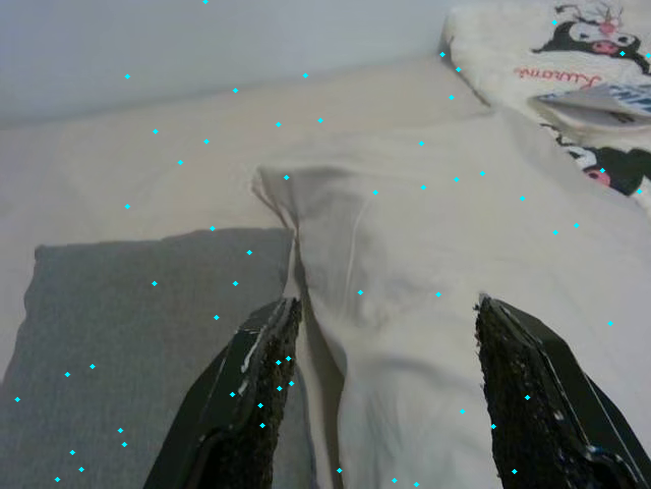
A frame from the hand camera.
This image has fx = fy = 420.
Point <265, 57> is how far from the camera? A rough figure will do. about 84cm
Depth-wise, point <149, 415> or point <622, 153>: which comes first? point <149, 415>
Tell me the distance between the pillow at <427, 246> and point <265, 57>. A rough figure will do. about 66cm
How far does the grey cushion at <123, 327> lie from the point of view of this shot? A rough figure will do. about 34cm
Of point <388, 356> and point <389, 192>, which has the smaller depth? point <388, 356>
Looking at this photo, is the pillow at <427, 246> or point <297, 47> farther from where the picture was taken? point <297, 47>
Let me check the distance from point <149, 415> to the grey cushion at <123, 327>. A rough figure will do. about 8cm
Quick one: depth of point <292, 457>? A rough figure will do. about 30cm
